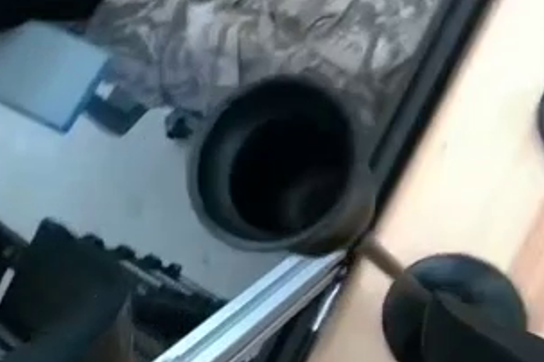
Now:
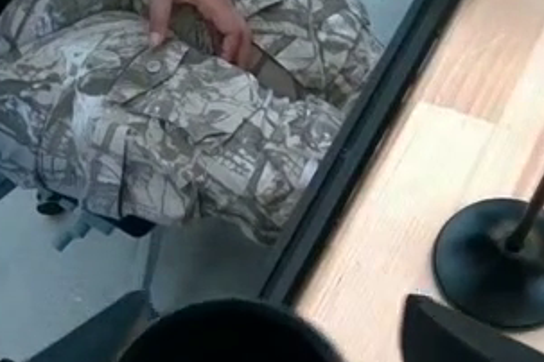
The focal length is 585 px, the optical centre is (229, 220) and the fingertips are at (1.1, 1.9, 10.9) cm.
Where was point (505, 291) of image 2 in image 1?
out of view
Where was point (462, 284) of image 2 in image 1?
out of view
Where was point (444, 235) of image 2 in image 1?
out of view
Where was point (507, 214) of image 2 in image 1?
out of view
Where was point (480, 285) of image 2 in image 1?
out of view
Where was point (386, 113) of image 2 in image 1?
out of view
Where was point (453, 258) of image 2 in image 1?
out of view
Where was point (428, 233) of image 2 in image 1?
[534, 93]
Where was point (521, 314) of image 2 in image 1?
out of view
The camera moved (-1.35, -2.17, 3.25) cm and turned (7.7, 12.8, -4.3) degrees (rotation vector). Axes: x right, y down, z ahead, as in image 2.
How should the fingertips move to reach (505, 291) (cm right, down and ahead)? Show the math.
In image 1: out of view, so can't triangulate
Estimated depth ~ 27.5 cm
Right of the camera = (x - centre x) * depth / focal length = (505 - 229) * 27.5 / 585 = 13.0 cm
Down from the camera = (y - centre y) * depth / focal length = (291 - 220) * 27.5 / 585 = 3.3 cm
Offset = (right, down, depth) - fingertips = (13.0, 3.3, 27.5) - (1.1, 1.9, 10.9) = (11.9, 1.4, 16.6) cm
Between the fingers? no
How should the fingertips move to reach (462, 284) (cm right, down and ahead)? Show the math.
In image 1: out of view, so can't triangulate
Estimated depth ~ 28.2 cm
Right of the camera = (x - centre x) * depth / focal length = (462 - 229) * 28.2 / 585 = 11.2 cm
Down from the camera = (y - centre y) * depth / focal length = (284 - 220) * 28.2 / 585 = 3.1 cm
Offset = (right, down, depth) - fingertips = (11.2, 3.1, 28.2) - (1.1, 1.9, 10.9) = (10.1, 1.2, 17.3) cm
Between the fingers? no
